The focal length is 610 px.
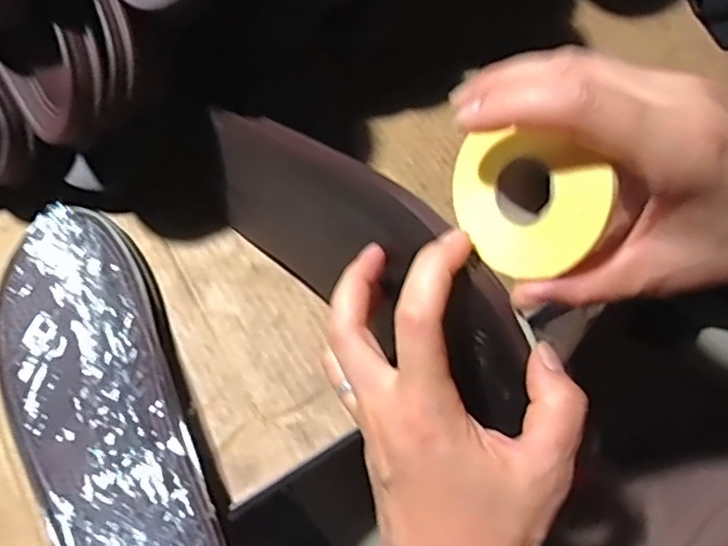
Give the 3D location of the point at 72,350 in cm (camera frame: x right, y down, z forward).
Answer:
(-17.9, 4.8, 37.2)

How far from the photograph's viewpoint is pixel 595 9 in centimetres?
47.9

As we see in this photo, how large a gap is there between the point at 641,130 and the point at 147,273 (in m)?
0.310

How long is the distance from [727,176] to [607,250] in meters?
0.048

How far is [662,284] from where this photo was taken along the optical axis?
238 millimetres

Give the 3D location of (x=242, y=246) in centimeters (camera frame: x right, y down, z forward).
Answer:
(-8.4, -1.8, 41.6)

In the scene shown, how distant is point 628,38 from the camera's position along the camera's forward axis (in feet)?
1.561

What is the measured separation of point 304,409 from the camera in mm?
373

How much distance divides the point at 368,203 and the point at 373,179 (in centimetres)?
1.2

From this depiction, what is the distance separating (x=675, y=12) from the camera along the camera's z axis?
476 mm

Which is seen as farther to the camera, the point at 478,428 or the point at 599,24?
the point at 599,24

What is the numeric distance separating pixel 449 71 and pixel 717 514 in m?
0.349

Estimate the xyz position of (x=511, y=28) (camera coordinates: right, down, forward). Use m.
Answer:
(0.113, -0.188, 0.464)

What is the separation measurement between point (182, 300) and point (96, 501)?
131 mm

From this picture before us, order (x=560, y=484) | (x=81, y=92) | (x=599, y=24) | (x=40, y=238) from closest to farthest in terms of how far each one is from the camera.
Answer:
(x=560, y=484), (x=81, y=92), (x=40, y=238), (x=599, y=24)

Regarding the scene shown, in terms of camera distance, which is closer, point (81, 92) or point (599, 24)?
point (81, 92)

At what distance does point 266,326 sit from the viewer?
39.0 centimetres

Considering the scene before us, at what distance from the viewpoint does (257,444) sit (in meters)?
0.365

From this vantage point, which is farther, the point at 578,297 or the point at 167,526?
the point at 167,526

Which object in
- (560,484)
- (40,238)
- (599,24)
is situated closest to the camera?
(560,484)

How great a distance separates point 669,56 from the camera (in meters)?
0.471

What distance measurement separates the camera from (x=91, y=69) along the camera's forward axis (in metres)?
0.315

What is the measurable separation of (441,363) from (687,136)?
119mm
